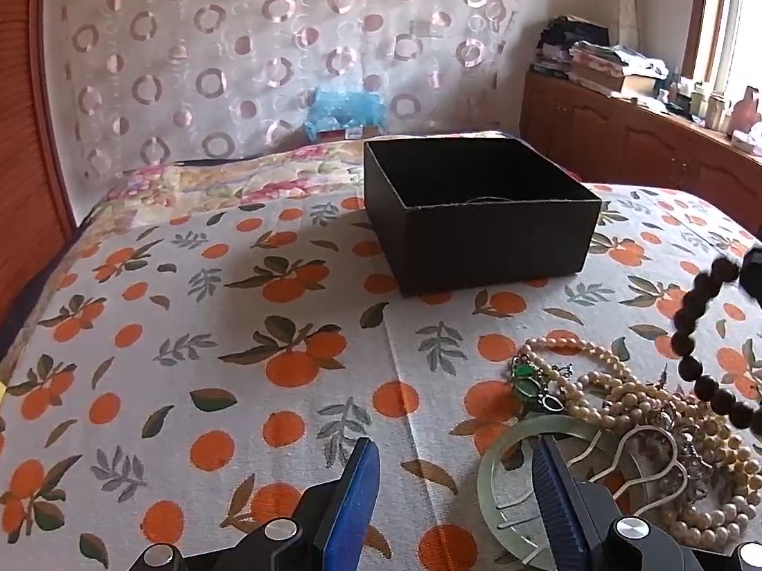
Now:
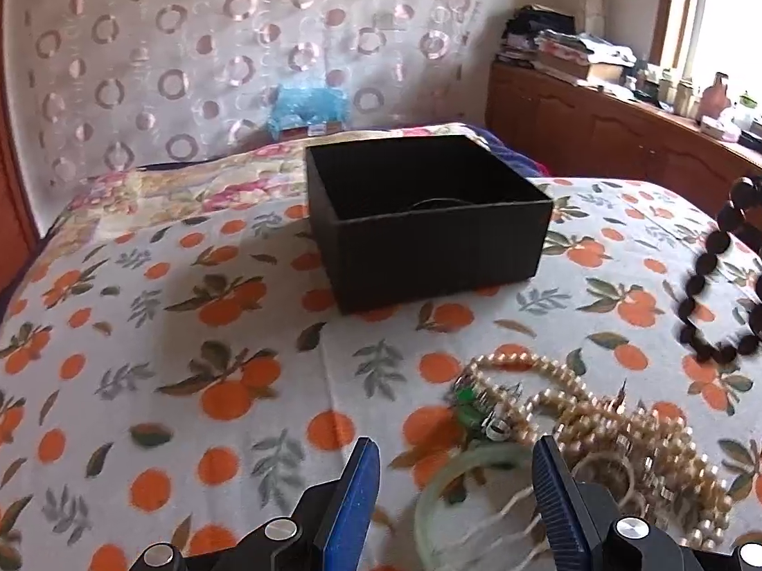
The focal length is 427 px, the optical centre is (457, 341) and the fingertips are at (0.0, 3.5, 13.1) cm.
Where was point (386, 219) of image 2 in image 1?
[449, 208]
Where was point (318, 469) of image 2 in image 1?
[382, 434]
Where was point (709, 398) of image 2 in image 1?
[741, 388]
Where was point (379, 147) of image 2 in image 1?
[433, 145]
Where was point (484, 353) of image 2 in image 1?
[537, 337]
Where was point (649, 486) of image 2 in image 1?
[690, 458]
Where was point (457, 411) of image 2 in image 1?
[514, 386]
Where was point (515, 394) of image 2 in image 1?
[567, 373]
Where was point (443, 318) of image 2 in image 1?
[498, 304]
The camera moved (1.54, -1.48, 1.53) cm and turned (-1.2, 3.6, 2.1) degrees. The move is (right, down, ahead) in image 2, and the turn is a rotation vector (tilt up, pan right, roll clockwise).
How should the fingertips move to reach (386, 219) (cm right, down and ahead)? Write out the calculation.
Same point in image 1: (449, 208)
Lens distortion: too large to triangulate
Depth ≈ 19.7 cm
Right of the camera ≈ -3.4 cm
Down from the camera ≈ -5.9 cm
Offset = (right, down, depth) - fingertips = (-3.4, -5.9, 19.7) - (0.0, 3.5, 13.1) = (-3.4, -9.4, 6.6) cm
Between the fingers? no
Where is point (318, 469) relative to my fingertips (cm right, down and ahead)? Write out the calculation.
Same point in image 1: (382, 434)
Lens distortion: too large to triangulate
Depth ≈ 16.1 cm
Right of the camera ≈ -5.6 cm
Down from the camera ≈ 5.2 cm
Offset = (right, down, depth) - fingertips = (-5.6, 5.2, 16.1) - (0.0, 3.5, 13.1) = (-5.6, 1.7, 3.0) cm
Between the fingers? no
